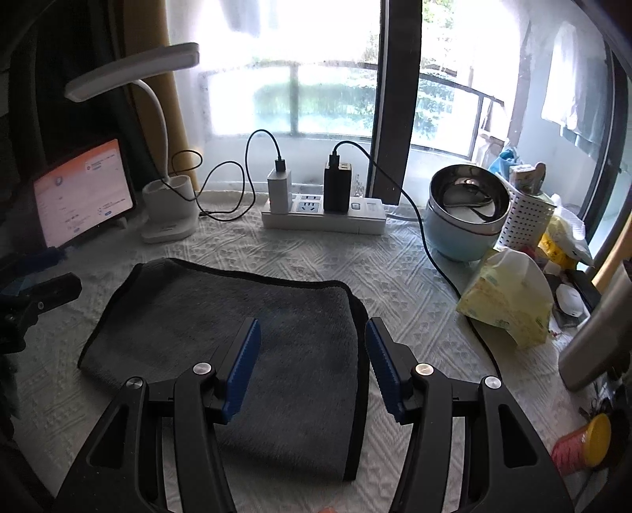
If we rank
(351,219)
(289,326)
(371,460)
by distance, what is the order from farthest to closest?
(351,219) → (289,326) → (371,460)

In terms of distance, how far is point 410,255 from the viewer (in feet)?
1.06

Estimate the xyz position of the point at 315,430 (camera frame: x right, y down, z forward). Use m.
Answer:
(0.002, 0.125, 0.144)

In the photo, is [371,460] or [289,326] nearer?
[371,460]

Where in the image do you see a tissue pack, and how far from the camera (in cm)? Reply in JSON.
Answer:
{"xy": [508, 295], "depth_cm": 18.7}

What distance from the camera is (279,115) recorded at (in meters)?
0.45

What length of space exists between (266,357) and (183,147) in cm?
41.1

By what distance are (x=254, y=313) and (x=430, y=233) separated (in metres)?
0.24

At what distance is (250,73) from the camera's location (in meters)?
0.38

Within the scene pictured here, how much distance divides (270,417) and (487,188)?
0.37 m

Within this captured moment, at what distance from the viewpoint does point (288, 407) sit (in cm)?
16.1

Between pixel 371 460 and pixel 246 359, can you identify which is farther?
pixel 371 460

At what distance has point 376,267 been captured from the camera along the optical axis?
30.4 centimetres

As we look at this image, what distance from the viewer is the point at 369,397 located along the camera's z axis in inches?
6.99

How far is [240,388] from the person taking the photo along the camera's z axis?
3.11 inches

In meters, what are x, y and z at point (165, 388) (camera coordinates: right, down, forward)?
(-0.053, 0.047, 0.066)

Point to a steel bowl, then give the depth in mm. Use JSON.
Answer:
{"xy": [466, 212], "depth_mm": 268}

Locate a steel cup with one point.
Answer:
(600, 343)

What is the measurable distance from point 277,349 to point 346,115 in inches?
18.46

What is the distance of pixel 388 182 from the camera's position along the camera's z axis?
0.49 metres
